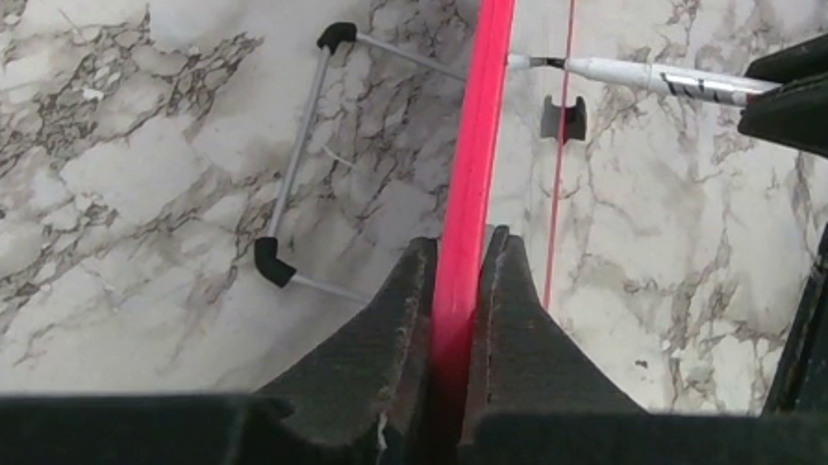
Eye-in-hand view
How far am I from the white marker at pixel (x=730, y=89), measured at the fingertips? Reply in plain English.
Straight-line range from the fingertips to the white marker at pixel (x=730, y=89): 15 cm.
